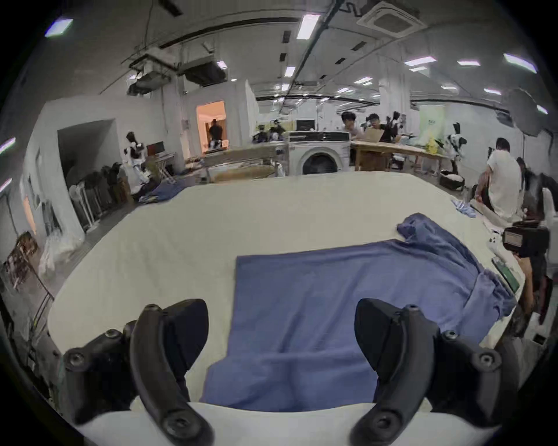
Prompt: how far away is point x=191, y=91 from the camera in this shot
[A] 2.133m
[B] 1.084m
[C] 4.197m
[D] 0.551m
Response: [C]

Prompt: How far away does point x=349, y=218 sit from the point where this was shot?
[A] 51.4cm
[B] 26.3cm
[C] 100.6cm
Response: [A]

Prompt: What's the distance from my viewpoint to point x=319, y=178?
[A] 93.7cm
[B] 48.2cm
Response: [A]

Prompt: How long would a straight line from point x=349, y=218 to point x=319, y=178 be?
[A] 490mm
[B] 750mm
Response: [A]

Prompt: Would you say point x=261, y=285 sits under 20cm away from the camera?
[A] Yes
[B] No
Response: [B]

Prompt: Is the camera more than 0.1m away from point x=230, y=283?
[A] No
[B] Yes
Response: [B]

